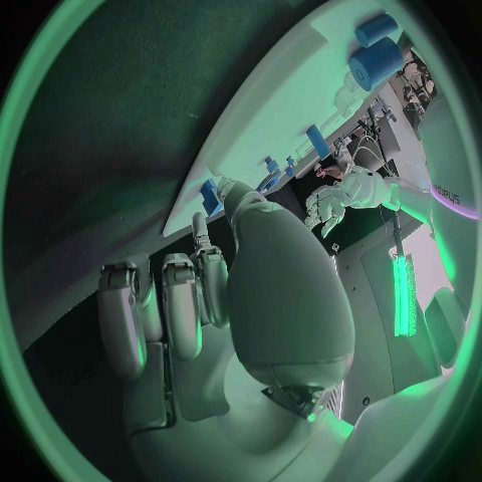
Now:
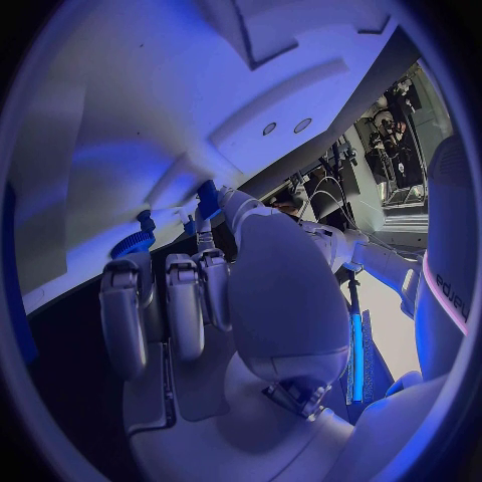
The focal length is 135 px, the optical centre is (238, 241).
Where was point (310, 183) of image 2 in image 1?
[352, 144]
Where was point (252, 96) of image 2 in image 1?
[334, 113]
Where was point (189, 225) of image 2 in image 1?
[290, 171]
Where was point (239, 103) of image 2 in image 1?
[331, 116]
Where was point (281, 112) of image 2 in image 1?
[341, 116]
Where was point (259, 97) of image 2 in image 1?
[335, 113]
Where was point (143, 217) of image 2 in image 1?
[289, 158]
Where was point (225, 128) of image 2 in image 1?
[325, 123]
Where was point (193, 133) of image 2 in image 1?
[319, 126]
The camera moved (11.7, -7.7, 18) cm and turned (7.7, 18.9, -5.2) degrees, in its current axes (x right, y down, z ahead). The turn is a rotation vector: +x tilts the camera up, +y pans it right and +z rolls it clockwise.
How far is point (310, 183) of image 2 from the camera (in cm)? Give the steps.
Same point in image 1: (352, 144)
Lens distortion: too large to triangulate
Depth by eye ~ 118.5 cm
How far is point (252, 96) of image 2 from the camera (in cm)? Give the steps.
Same point in image 1: (334, 113)
Lens distortion: too large to triangulate
Depth by eye ~ 6.5 cm
